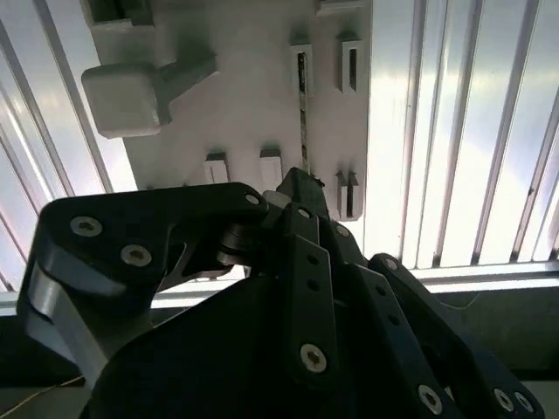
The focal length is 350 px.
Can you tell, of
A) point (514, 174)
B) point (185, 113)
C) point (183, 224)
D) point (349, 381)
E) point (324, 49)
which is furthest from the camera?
point (514, 174)

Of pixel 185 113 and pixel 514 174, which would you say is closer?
pixel 185 113

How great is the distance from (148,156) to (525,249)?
0.379 metres

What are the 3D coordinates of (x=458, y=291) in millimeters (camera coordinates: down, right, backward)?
(94, 199, -379)

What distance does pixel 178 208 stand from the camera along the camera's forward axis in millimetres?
95

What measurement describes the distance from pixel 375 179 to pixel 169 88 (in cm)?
21.0

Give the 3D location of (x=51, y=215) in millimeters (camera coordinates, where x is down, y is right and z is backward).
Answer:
(2, -49, -74)

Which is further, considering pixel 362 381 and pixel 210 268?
pixel 210 268

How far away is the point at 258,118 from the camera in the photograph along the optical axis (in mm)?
283

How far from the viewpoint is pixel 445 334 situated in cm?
9.9

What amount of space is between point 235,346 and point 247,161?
243mm

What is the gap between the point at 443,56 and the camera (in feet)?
0.864

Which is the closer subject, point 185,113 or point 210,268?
point 210,268

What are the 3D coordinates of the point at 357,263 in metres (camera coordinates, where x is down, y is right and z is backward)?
(0.019, 0.026, -0.114)

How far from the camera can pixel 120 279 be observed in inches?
2.70

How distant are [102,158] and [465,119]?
0.317 meters

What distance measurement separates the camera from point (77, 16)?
0.255 meters

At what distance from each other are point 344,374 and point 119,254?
5.4 centimetres

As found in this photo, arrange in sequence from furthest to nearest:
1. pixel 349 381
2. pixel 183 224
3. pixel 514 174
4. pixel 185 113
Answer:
pixel 514 174
pixel 185 113
pixel 183 224
pixel 349 381

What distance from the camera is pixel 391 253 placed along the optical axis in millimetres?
358

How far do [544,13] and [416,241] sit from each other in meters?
0.210

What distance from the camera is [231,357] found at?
0.066 m

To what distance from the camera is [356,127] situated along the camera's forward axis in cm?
28.6
